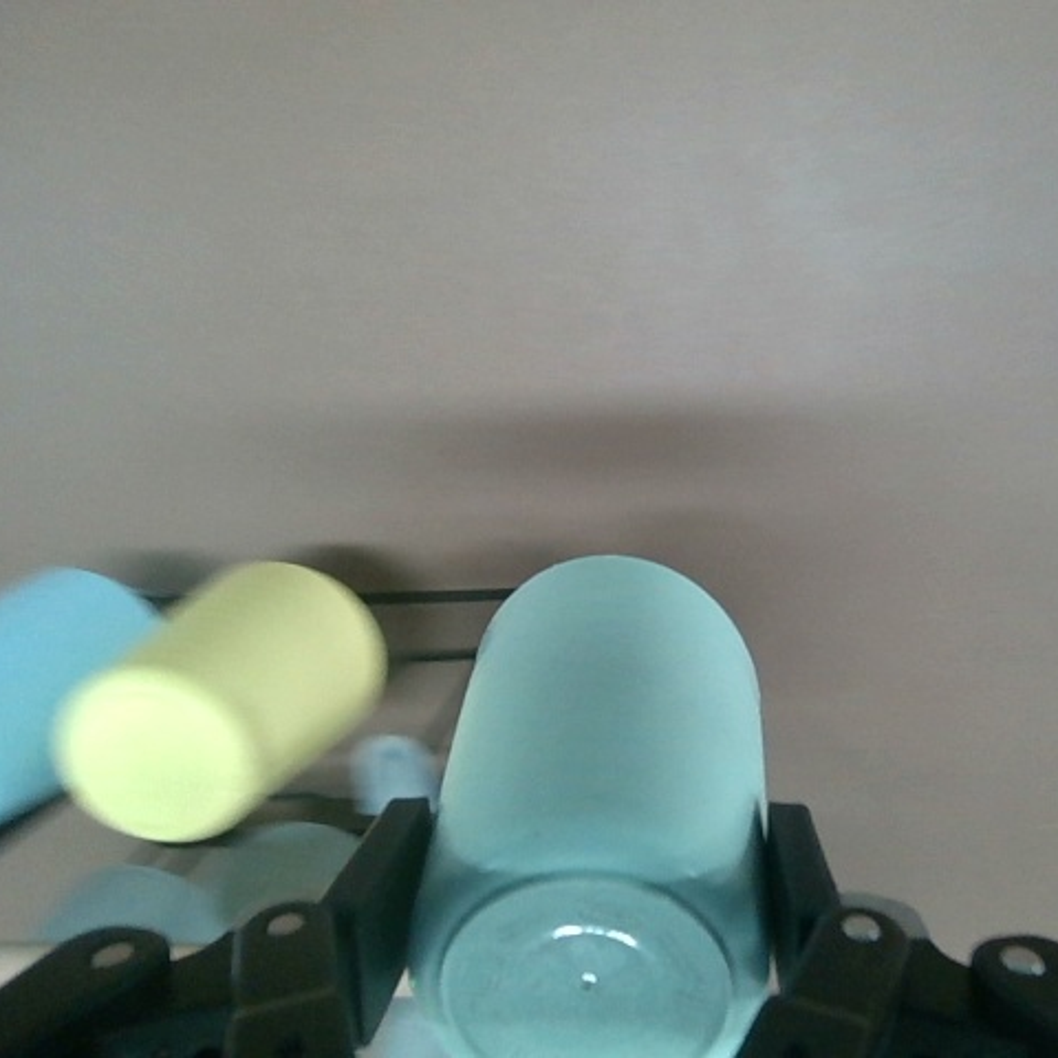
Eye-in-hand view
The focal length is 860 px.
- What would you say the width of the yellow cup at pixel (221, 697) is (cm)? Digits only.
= 6.4
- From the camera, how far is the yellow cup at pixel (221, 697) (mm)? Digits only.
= 253
